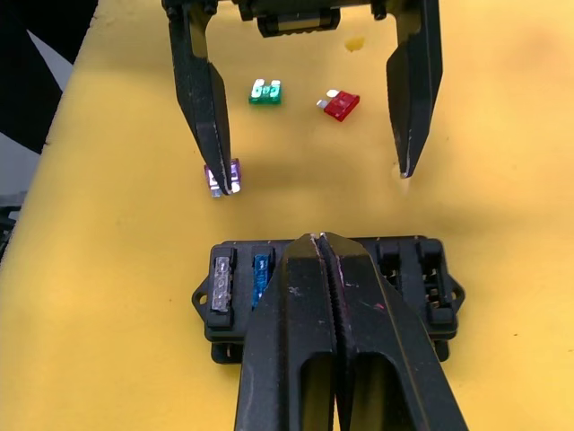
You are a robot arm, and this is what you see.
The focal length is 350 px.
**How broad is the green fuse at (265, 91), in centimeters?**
1.8 centimeters.

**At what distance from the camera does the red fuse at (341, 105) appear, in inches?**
7.7 inches.

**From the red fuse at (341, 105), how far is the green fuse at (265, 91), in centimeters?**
4.4 centimeters.

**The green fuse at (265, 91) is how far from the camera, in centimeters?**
20.3 centimeters.

